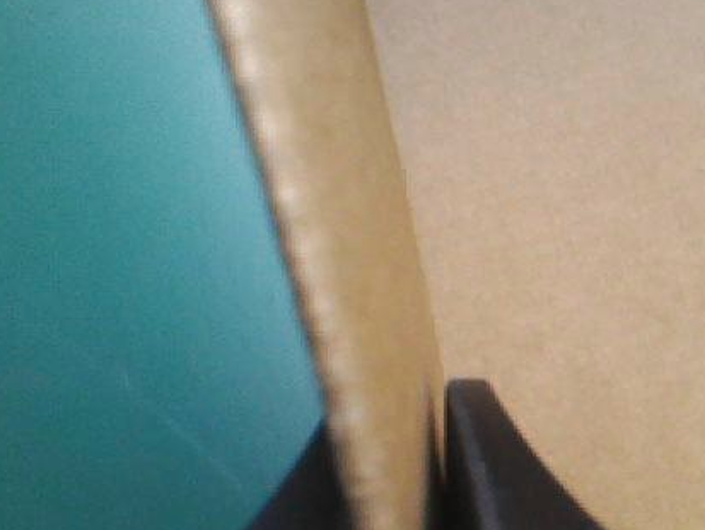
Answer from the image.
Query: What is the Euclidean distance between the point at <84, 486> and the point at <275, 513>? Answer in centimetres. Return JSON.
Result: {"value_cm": 30.1}
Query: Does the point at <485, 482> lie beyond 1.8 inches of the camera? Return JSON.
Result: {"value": true}
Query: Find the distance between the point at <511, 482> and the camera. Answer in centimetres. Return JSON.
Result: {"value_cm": 8.8}
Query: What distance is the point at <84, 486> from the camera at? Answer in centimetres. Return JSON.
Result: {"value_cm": 36.2}
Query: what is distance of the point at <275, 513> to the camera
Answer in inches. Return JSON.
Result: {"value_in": 3.4}
